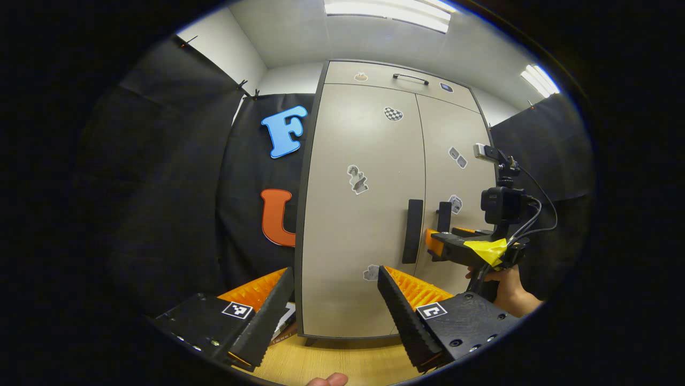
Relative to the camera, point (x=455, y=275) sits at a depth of 12in.
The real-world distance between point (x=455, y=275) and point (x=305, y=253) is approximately 14in.
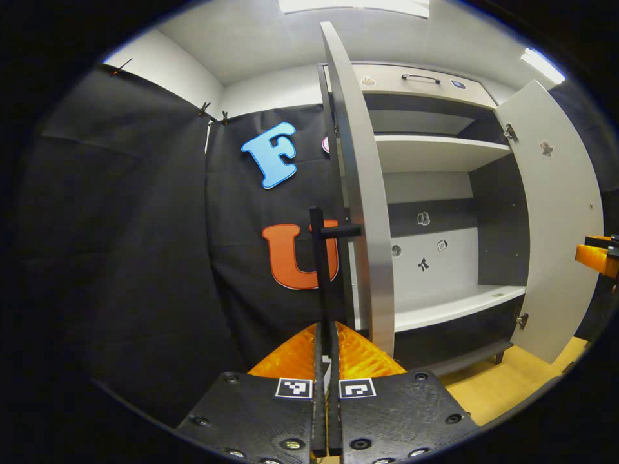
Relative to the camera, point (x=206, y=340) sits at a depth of 20in.
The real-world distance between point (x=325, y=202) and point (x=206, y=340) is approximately 27in.
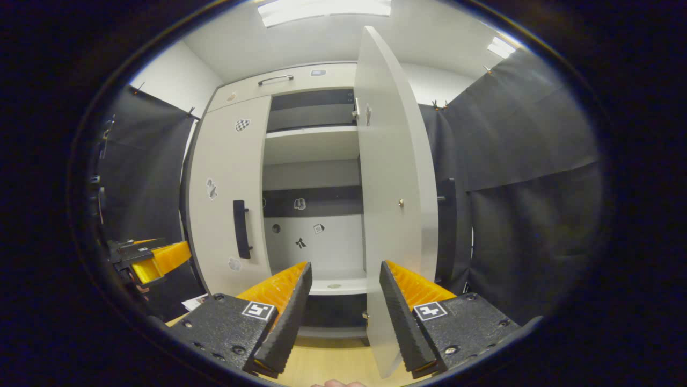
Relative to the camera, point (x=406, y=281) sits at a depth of 4in.
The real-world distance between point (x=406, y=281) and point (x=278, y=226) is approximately 26in.
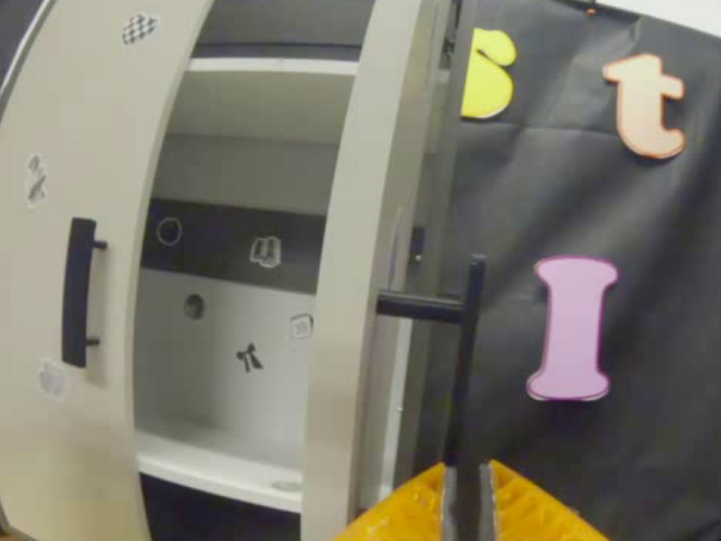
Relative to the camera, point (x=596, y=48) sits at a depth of 36in.
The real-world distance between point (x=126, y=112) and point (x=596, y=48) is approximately 38in.
